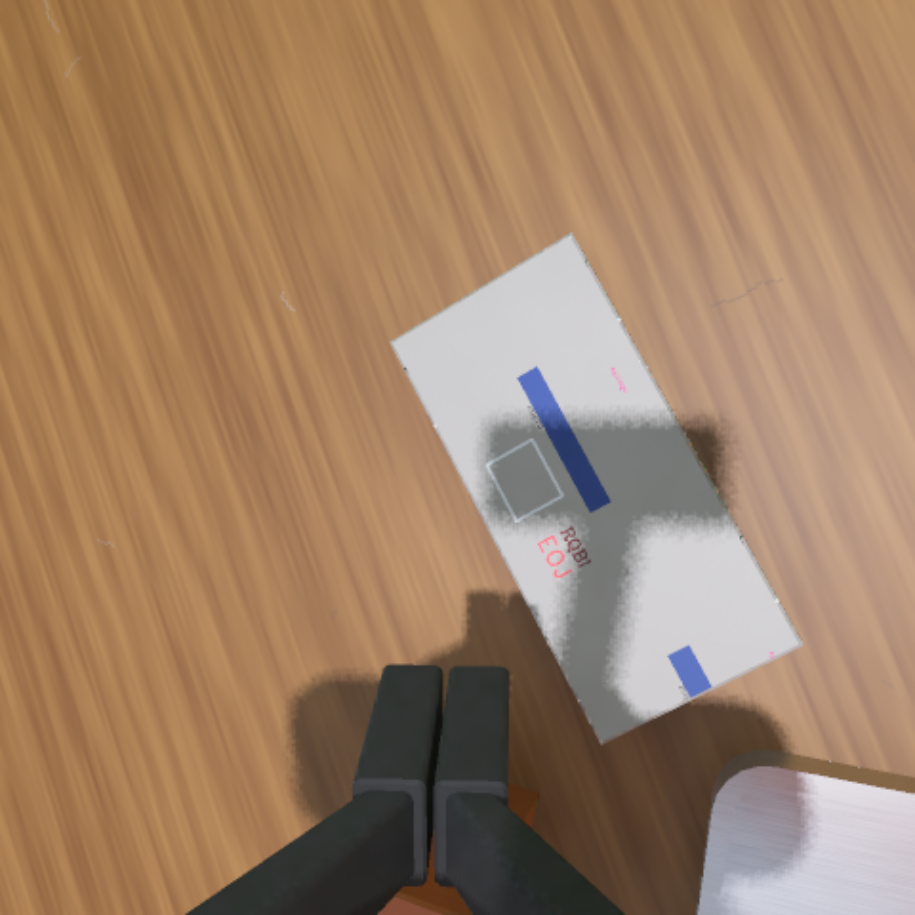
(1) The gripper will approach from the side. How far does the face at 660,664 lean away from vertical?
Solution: Approx. 90°.
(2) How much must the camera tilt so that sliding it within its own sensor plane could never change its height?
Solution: Approx. 16°.
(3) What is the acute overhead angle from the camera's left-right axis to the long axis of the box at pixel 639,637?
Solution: Approx. 62°.
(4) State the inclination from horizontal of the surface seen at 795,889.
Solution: Approx. 0°.
